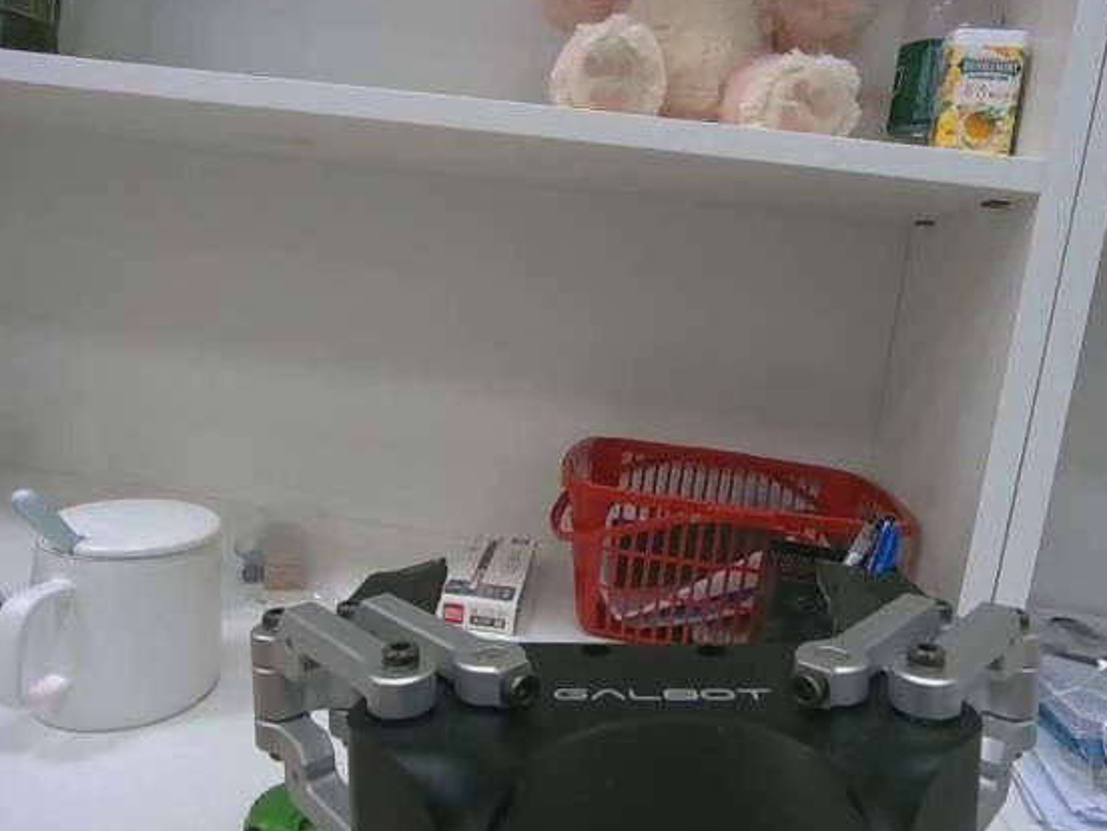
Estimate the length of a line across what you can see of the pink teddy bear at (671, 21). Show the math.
Physical span ≈ 22.2 cm
Edges: (552, 21), (869, 21)
Span in pixels = 869 - 552 = 317 px
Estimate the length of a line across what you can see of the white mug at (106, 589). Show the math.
Physical span ≈ 11.6 cm
Edges: (106, 502), (106, 729)
Span in pixels = 729 - 502 = 227 px
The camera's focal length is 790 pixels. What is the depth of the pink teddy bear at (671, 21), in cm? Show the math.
Distance from the camera = focal length * physical span / span in pixels = 790 * 22.2 / 317 = 55.3 cm
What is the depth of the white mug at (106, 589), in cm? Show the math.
Distance from the camera = focal length * physical span / span in pixels = 790 * 11.6 / 227 = 40.4 cm
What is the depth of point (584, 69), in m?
0.457
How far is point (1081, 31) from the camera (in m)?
0.407
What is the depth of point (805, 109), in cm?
46.1
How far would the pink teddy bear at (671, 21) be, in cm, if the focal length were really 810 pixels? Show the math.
Distance from the camera = focal length * physical span / span in pixels = 810 * 22.2 / 317 = 56.7 cm
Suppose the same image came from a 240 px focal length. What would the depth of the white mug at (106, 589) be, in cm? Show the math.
Distance from the camera = focal length * physical span / span in pixels = 240 * 11.6 / 227 = 12.3 cm
